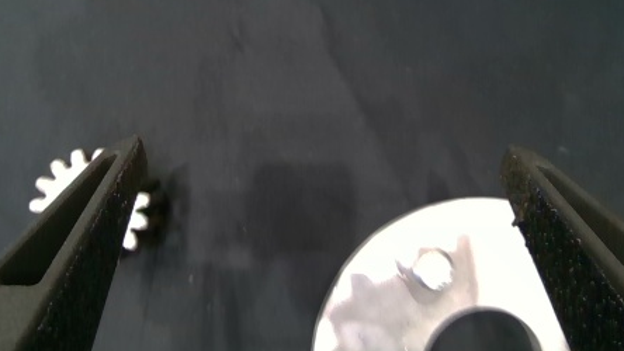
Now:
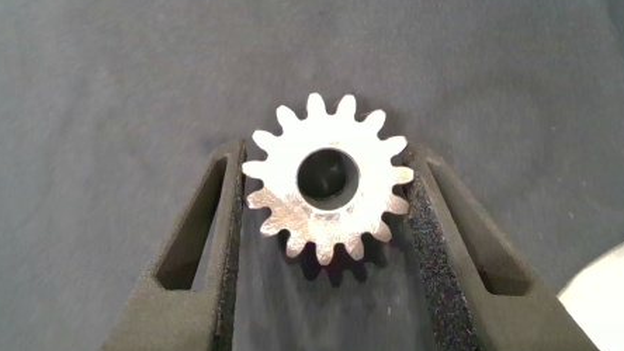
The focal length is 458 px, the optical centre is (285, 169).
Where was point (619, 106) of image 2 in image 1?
[360, 131]
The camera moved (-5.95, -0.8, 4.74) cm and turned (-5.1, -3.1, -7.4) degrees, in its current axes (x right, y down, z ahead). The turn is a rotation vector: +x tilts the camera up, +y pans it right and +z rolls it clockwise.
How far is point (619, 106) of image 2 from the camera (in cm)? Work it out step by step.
In image 1: (360, 131)
Lens distortion: small
Corrected for the turn = (360, 131) rotated by (5.1, 3.1, 7.4) degrees = (394, 101)
Parallax in x = 394 - 619 = -225 px
Pixels from centre = 394 - 285 = 109 px
Depth = (focal length × move right - pixels from centre × move ahead) / parallax = (458 × (-5.95) - 109 × 4.74) / (-225) = (-2725.1 - 516.66) / (-225) = -3241.76 / (-225) = 14.4 cm
